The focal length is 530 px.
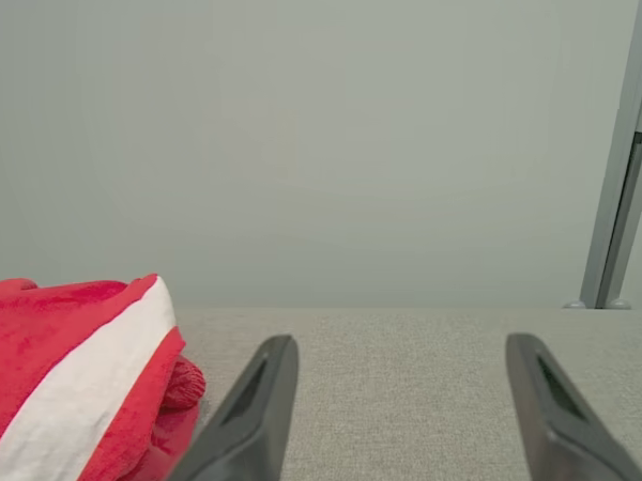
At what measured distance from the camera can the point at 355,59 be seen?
25.37 inches

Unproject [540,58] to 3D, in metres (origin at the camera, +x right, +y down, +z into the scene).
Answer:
(0.265, -0.223, 0.623)

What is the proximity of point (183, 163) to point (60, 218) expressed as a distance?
0.597ft

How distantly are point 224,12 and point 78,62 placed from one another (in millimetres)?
179

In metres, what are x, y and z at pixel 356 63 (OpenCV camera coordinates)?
(0.043, -0.209, 0.646)

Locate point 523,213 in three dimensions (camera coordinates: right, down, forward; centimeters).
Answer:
(27.4, -3.7, 69.3)

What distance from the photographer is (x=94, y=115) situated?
0.69m

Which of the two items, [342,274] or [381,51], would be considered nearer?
[381,51]

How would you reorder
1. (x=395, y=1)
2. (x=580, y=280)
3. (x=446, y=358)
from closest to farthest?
(x=446, y=358), (x=395, y=1), (x=580, y=280)

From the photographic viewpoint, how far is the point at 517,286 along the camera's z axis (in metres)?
0.73

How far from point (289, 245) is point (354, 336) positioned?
0.34 m

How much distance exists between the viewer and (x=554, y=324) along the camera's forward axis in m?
0.41

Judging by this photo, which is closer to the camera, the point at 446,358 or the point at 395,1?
the point at 446,358

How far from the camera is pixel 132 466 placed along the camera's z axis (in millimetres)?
251

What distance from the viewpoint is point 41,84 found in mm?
682

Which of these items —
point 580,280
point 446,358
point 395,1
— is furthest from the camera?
point 580,280

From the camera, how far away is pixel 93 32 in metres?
0.66

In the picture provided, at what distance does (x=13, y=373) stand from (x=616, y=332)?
39.6 cm

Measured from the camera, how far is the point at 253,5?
2.078ft

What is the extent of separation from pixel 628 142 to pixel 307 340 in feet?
1.72

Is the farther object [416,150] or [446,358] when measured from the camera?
[416,150]

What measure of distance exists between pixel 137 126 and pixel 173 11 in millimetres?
142

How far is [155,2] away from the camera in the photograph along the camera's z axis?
640mm
